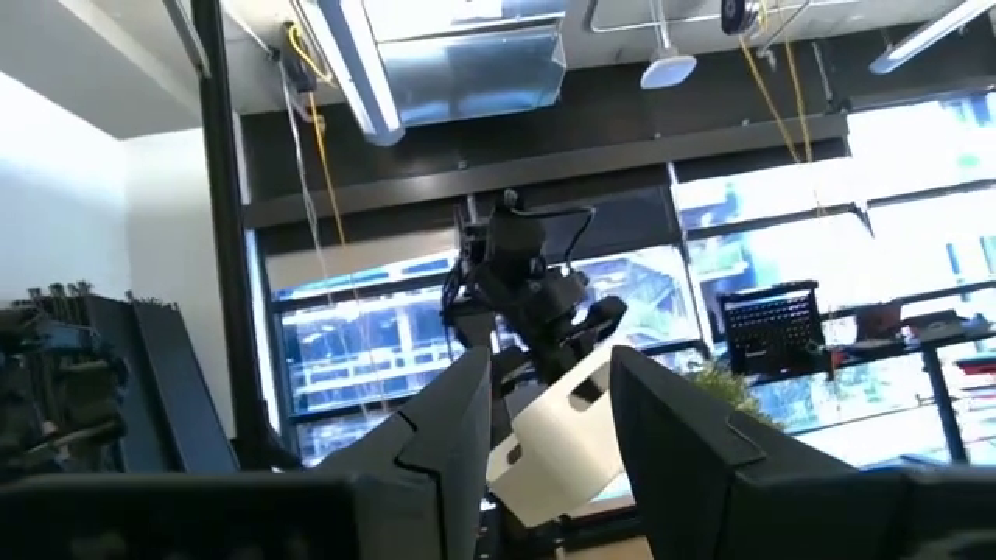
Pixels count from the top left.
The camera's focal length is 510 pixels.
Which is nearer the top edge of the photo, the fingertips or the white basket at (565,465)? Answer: The fingertips are nearer the top of the photo than the white basket at (565,465).
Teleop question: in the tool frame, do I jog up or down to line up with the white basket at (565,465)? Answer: It's down.
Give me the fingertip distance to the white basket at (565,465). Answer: The white basket at (565,465) is 32.1 cm away.
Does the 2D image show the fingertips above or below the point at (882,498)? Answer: The fingertips appear above the point at (882,498) in the 2D image.
